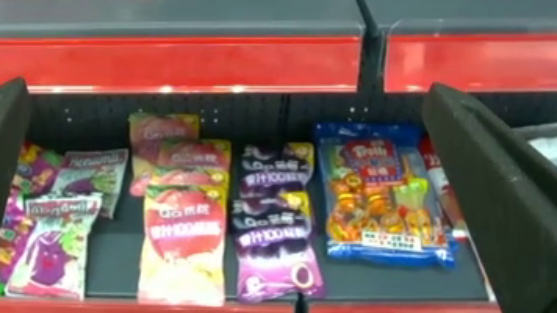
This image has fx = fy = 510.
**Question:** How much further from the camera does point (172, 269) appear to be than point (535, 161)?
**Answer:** roughly 0.571 m

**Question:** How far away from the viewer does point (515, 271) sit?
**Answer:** roughly 0.102 m

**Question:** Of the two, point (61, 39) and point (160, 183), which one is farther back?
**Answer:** point (160, 183)

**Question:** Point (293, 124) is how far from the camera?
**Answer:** roughly 0.852 m

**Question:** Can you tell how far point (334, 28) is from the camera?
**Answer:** roughly 0.369 m

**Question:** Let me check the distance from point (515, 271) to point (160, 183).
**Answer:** roughly 0.676 m

